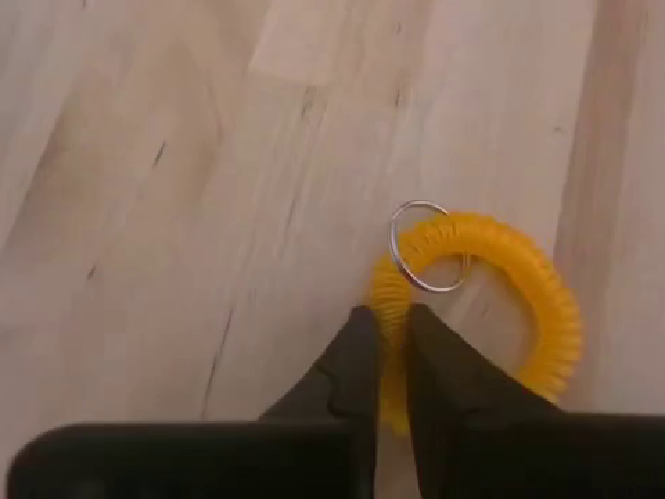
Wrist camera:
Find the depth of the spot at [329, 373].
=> about 7.1 cm
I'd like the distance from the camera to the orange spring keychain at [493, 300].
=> about 11.2 cm
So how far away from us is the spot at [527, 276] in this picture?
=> about 10.8 cm
